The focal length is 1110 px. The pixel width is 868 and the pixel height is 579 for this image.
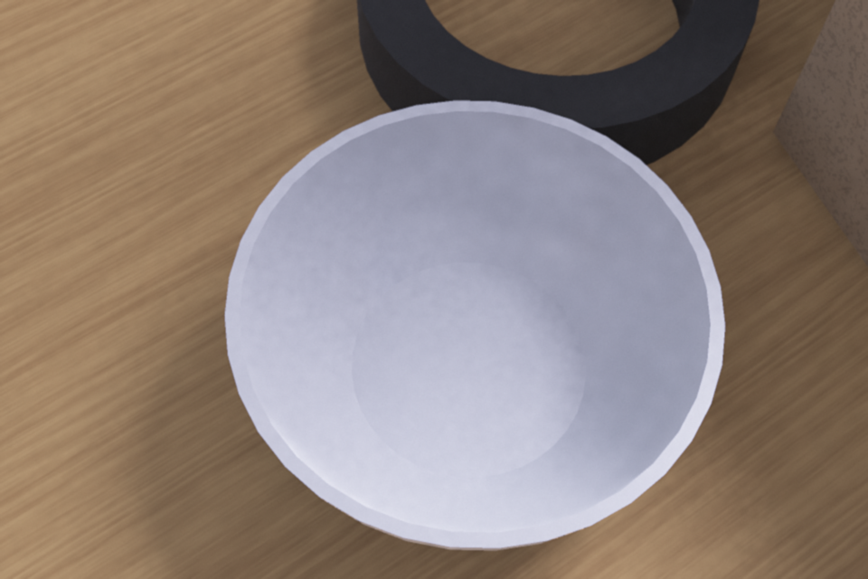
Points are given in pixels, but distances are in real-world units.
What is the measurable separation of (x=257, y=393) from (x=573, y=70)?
14.1 cm

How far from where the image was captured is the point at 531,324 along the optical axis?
0.272 meters

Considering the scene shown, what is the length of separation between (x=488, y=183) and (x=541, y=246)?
0.067 feet

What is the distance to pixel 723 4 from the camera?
0.294 meters

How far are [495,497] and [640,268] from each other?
63mm

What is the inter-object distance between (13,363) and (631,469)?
149 mm

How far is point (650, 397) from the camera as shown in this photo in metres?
0.249

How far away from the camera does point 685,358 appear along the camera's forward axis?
0.797ft

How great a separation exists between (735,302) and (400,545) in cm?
10.4

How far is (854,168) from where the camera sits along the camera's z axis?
0.274 meters

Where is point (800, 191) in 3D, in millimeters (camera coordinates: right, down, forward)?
(97, -26, 295)

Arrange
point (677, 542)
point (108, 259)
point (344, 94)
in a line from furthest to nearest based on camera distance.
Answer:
point (344, 94), point (108, 259), point (677, 542)

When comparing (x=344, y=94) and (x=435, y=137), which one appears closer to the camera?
(x=435, y=137)

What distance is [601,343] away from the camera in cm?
26.6

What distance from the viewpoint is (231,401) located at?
0.266m

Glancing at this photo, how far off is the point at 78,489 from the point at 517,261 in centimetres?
11.7

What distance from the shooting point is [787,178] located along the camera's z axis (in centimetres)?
29.7

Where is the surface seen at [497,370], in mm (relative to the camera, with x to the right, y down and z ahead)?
(15, 19, 266)

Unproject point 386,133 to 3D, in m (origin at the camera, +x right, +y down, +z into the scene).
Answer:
(-0.011, -0.036, 0.260)

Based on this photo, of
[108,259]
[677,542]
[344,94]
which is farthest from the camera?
[344,94]

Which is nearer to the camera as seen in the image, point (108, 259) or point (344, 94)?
point (108, 259)

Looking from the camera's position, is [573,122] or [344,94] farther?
[344,94]

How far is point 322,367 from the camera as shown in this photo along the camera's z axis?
10.24 inches
